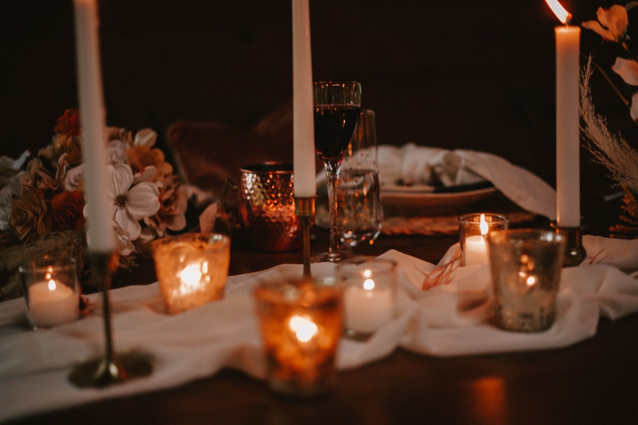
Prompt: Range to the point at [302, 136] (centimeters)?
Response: 84.2 centimeters

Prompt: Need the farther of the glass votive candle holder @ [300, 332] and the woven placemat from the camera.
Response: The woven placemat

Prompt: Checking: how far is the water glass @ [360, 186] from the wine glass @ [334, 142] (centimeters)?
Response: 16.1 centimeters

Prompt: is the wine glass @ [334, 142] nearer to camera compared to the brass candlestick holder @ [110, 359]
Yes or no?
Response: No

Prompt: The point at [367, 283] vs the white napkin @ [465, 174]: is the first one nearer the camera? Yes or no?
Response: Yes

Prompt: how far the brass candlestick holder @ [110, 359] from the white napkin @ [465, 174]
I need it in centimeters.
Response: 63.4 centimeters

